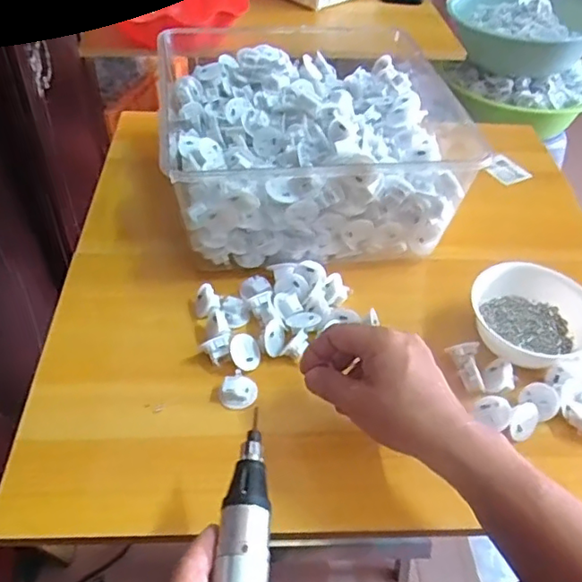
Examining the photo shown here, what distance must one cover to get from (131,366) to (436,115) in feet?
1.379

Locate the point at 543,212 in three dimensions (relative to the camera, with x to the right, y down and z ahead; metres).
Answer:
(0.311, -0.096, 0.717)

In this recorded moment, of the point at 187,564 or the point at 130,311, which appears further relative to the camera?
the point at 130,311

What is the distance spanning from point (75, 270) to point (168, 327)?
4.85 inches

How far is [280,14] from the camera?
3.107 ft

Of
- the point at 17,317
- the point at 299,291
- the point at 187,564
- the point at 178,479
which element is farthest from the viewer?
the point at 17,317

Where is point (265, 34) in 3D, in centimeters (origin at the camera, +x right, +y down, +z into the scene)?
(-3.9, -39.4, 89.8)

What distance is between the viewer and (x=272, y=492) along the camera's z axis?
1.533 ft

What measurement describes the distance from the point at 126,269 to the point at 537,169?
0.516m

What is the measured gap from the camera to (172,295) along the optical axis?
577 mm

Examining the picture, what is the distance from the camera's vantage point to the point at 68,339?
0.533 meters

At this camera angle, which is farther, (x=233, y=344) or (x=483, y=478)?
(x=233, y=344)

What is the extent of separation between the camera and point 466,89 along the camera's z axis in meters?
1.050

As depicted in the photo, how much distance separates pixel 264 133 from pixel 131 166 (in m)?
0.193

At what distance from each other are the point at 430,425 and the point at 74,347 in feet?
1.073

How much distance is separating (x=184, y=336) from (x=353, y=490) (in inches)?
8.05

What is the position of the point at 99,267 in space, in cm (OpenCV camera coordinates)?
(-19.7, -2.4, 60.2)

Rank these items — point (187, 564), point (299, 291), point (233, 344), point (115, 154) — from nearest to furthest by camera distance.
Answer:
point (187, 564), point (233, 344), point (299, 291), point (115, 154)

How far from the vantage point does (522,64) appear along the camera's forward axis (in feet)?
3.449

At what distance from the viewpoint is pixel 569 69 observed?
3.540 ft

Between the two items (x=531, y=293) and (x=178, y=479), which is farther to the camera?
(x=531, y=293)

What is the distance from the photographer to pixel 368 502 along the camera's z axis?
1.497ft

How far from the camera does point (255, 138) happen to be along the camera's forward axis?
0.607 m
